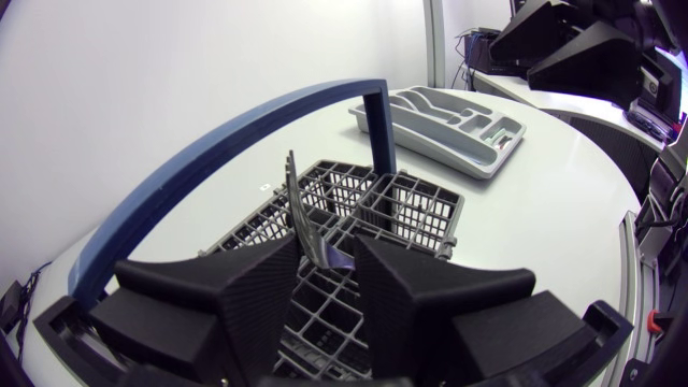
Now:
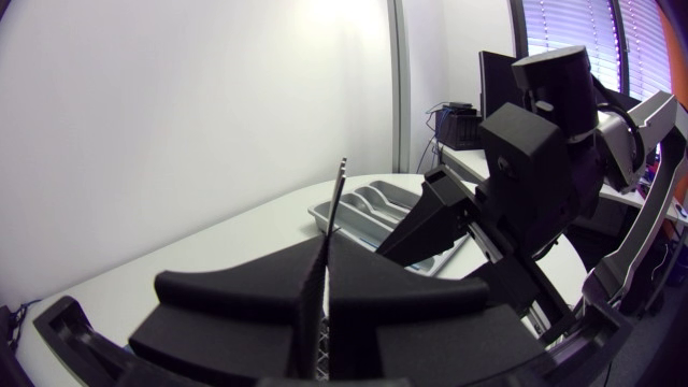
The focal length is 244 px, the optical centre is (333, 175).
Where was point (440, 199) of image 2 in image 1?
moved
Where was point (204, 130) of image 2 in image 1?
[229, 39]
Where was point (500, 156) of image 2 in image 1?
moved
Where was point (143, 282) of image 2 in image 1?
hidden
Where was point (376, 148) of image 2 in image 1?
[408, 65]
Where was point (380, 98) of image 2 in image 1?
[408, 17]
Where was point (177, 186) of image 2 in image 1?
[200, 100]
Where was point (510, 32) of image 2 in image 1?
out of view
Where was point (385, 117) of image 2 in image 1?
[415, 37]
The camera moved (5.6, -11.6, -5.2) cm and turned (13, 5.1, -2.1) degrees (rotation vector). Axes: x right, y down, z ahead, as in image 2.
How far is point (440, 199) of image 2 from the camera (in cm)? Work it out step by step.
In image 1: it moved, so can't triangulate
Depth ≈ 14.6 cm
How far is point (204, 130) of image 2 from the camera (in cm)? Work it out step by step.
In image 1: (229, 39)
Lens distortion: too large to triangulate
Depth ≈ 62.8 cm
